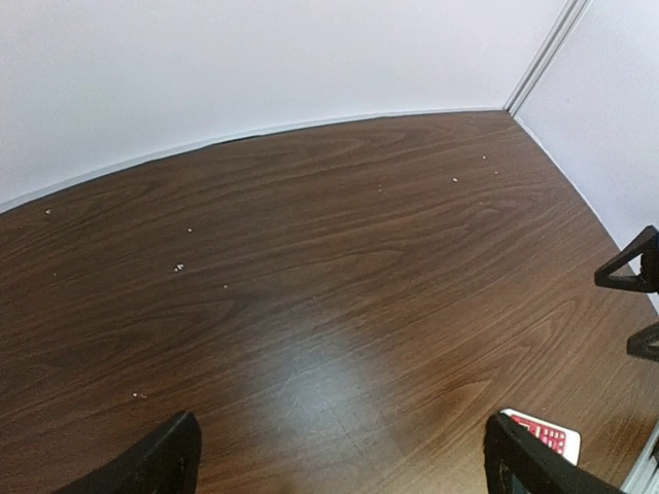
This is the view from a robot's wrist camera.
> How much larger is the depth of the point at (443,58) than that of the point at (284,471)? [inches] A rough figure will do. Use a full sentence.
The offset in depth of the point at (443,58) relative to the point at (284,471) is 10 inches.
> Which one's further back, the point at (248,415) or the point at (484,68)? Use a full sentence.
Between the point at (248,415) and the point at (484,68), the more distant from the lens is the point at (484,68).
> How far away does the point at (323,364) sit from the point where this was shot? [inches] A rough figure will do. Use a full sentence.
The depth at the point at (323,364) is 13 inches.
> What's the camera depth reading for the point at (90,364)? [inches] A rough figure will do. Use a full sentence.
Relative to the camera, the point at (90,364) sits at a depth of 11 inches.
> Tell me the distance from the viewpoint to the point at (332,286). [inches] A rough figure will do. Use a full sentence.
Relative to the camera, the point at (332,286) sits at a depth of 15 inches.
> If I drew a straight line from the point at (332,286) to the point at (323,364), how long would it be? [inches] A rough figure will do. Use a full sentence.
The real-world distance between the point at (332,286) and the point at (323,364) is approximately 3 inches.
